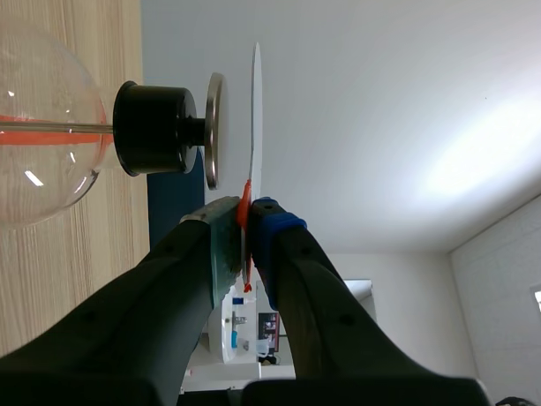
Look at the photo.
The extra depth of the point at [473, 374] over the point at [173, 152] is 2.16 metres.
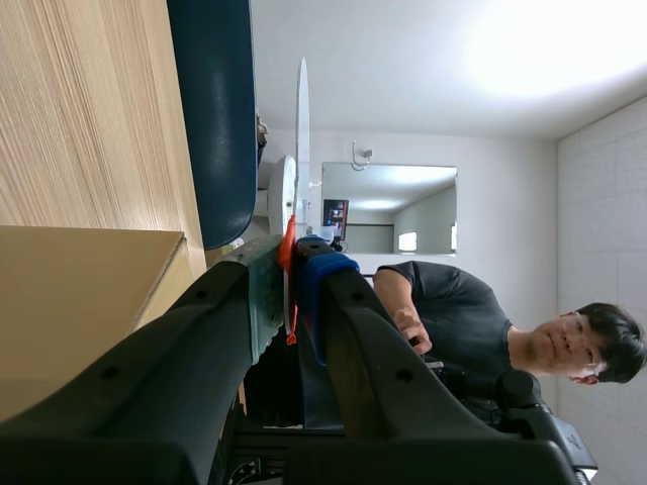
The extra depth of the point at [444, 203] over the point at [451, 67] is 0.89 metres.
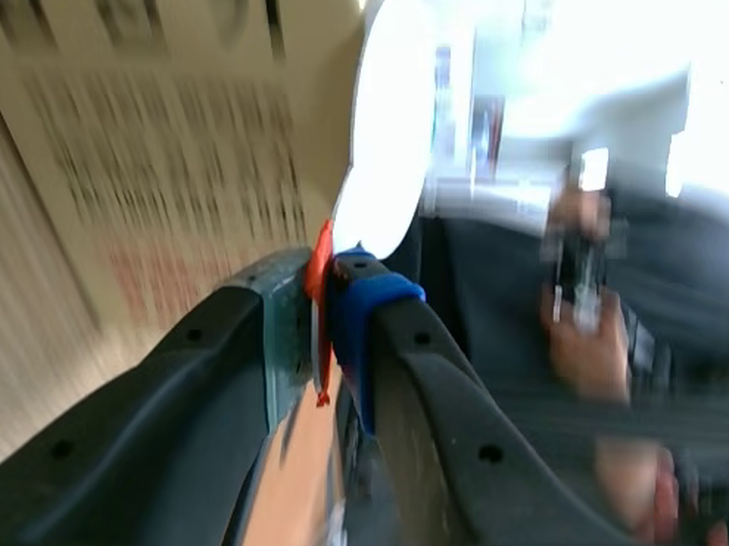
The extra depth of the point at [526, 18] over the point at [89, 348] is 2.12 metres.
